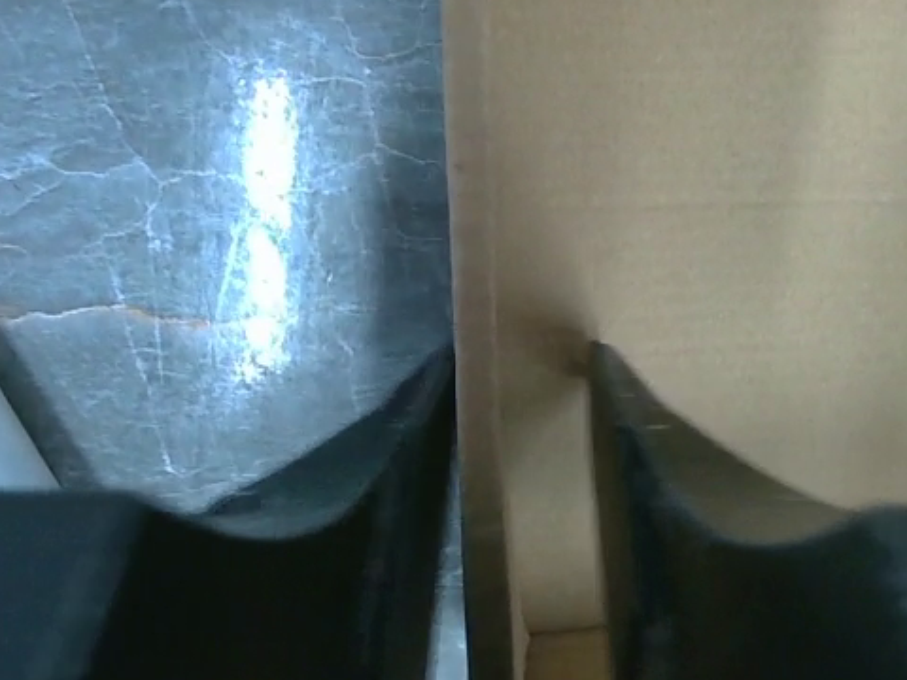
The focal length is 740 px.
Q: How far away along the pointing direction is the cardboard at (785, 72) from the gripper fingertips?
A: 3.8 centimeters more.
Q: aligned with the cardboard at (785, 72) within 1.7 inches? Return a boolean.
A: false
